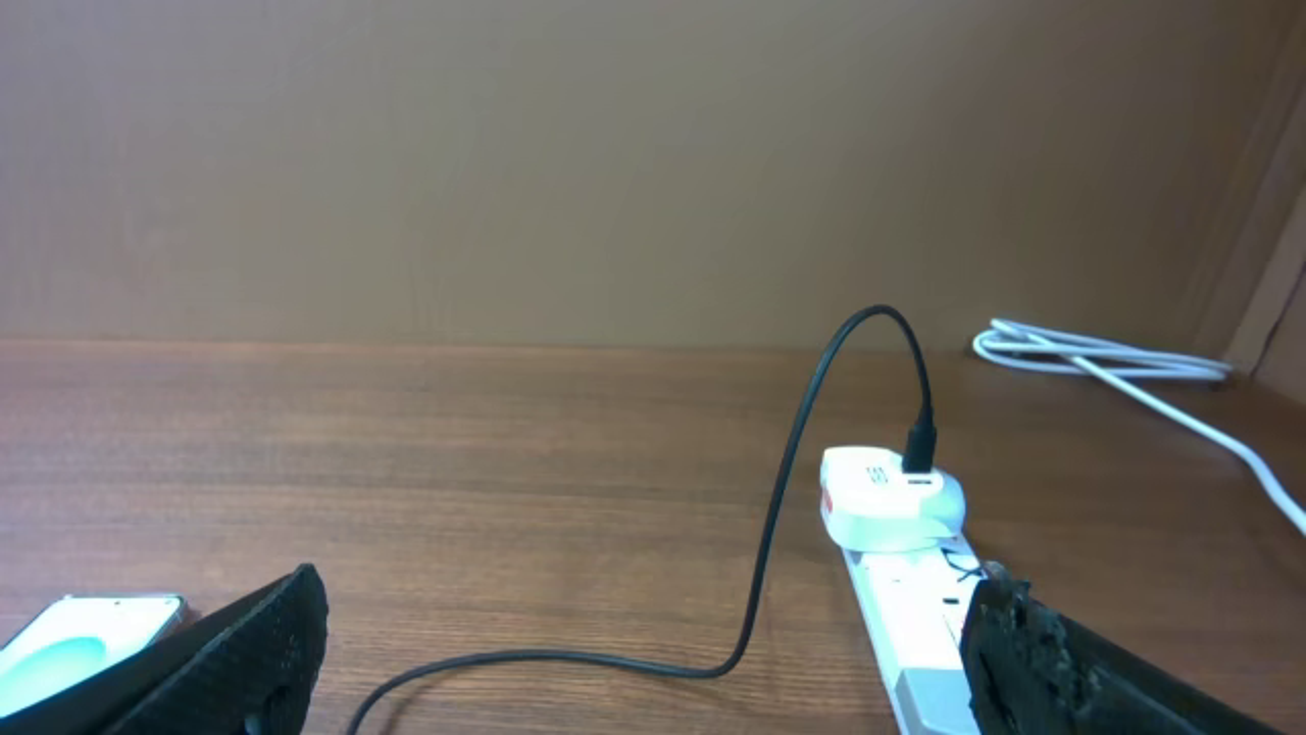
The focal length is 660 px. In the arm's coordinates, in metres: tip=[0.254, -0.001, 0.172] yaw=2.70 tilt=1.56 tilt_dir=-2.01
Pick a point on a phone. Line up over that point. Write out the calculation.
Phone: pixel (88, 631)
Spot straight below the gripper: below the picture
Error right in the picture ≈ -0.264 m
Error up in the picture ≈ 0.154 m
Picture right, in the arm's axes = (cos(yaw), sin(yaw)) = (cos(2.70), sin(2.70)) = (-0.904, 0.427)
Picture up, in the arm's axes = (-sin(yaw), cos(yaw)) = (-0.427, -0.904)
Move = error right * picture right + error up * picture up = -0.264 * (-0.904, 0.427) + 0.154 * (-0.427, -0.904) = (0.173, -0.252) m
Target = tip + move = (0.254, -0.001) + (0.173, -0.252) = (0.427, -0.253) m
Length of the move = sqrt(0.173^2 + (-0.252)^2) = 0.306 m
Lined up before the move (within 0.02 m)? 0.306 >= 0.02, so no
